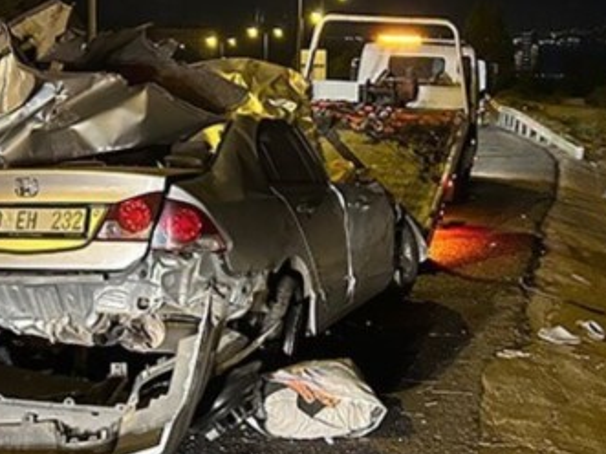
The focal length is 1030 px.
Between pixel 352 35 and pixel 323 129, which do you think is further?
pixel 352 35

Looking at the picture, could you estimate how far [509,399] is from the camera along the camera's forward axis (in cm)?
576

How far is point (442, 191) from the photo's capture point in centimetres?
1077

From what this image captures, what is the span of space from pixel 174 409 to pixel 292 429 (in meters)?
0.98

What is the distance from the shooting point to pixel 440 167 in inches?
457

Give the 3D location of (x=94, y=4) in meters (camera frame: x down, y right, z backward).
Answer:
(-3.75, -3.52, -17.25)

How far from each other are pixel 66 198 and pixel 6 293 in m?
0.65

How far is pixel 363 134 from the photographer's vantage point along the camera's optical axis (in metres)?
12.8

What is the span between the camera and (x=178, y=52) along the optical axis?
5519 mm

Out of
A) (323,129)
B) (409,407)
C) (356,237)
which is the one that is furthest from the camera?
(323,129)

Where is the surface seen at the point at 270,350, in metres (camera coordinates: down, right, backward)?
(0.66, -0.18, -5.52)

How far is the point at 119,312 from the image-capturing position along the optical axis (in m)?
4.82

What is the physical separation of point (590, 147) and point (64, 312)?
21.3m

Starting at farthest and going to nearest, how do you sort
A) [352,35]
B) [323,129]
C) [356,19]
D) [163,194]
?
1. [352,35]
2. [356,19]
3. [323,129]
4. [163,194]

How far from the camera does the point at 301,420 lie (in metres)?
4.93

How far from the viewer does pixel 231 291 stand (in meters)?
4.92

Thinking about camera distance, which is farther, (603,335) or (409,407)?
(603,335)

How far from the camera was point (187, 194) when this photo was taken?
4701mm

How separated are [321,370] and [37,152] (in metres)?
1.74

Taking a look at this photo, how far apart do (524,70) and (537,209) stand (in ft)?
178

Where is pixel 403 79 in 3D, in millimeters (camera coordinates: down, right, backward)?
(-2265, 1547, -15822)

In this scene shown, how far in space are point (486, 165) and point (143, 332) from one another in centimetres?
1505

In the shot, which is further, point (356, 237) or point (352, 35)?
point (352, 35)
